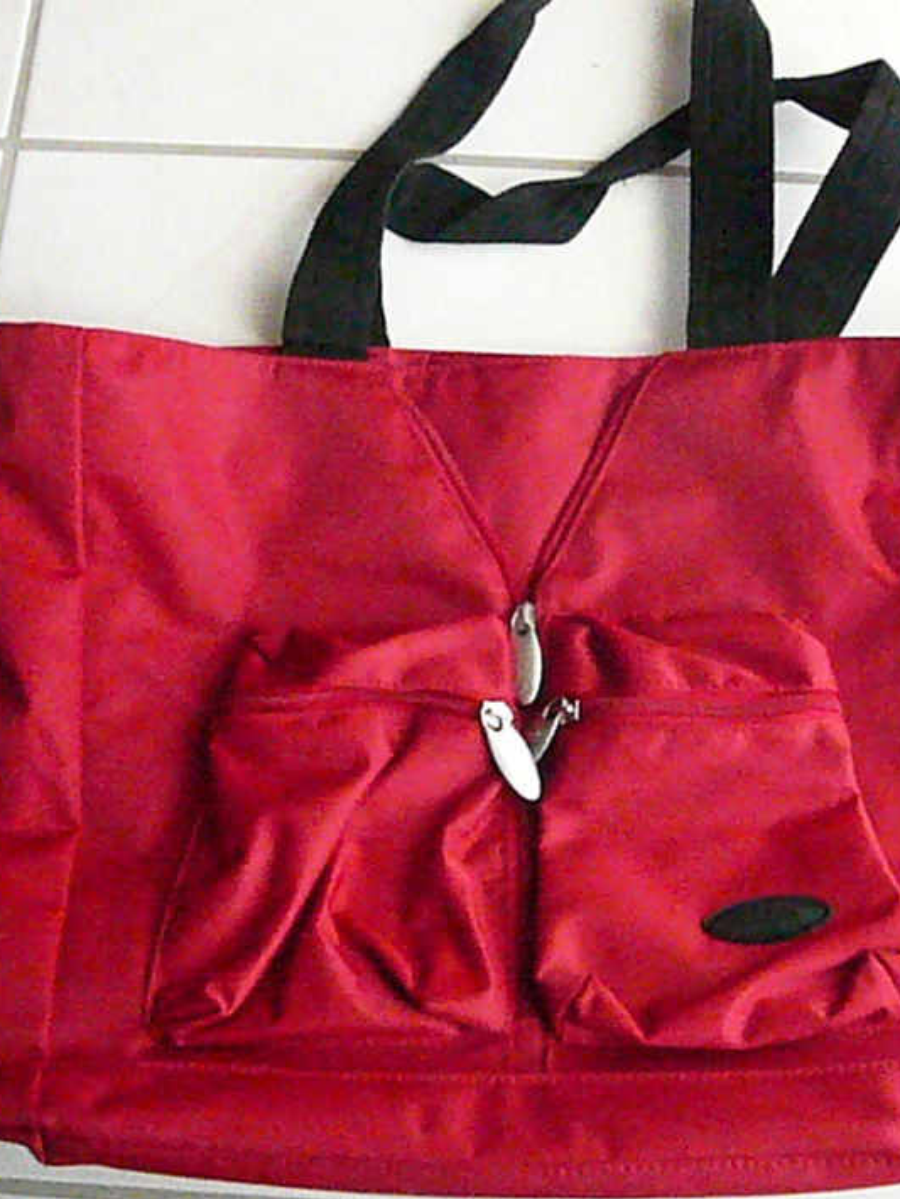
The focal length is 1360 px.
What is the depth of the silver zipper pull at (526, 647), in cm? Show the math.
Endpoints: (522, 602), (530, 706)
True size ≈ 3.5 cm
Size in pixels = √((530 − 522)² + (706 − 602)²) = 104 px
Depth = focal length × true size ÷ size in pixels = 1360 × 3.5 ÷ 104 = 45.8 cm
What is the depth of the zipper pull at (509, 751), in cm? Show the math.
Endpoints: (487, 700), (532, 803)
True size ≈ 3.6 cm
Size in pixels = √((532 − 487)² + (803 − 700)²) = 112 px
Depth = focal length × true size ÷ size in pixels = 1360 × 3.6 ÷ 112 = 43.7 cm
